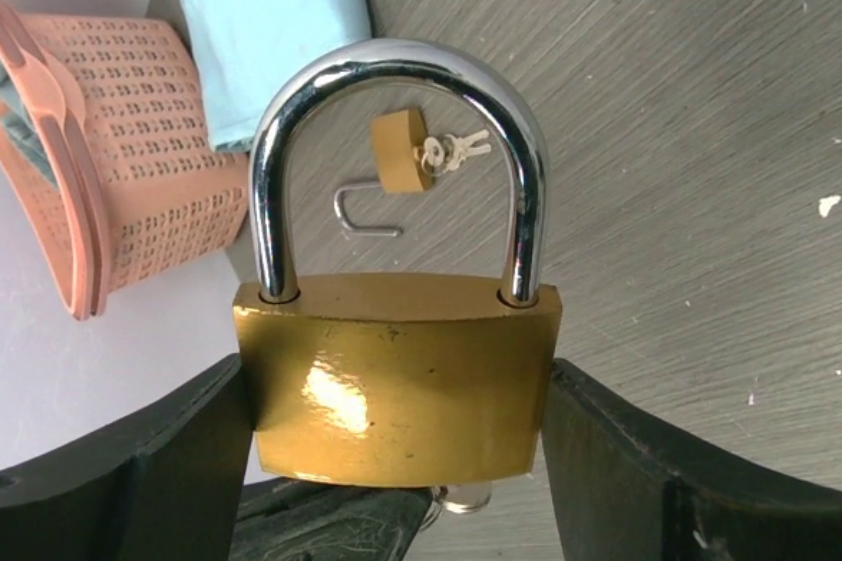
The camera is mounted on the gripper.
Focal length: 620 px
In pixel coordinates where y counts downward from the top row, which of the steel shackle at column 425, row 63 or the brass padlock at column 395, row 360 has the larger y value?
the brass padlock
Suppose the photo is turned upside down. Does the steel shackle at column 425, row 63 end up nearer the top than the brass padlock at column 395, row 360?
no
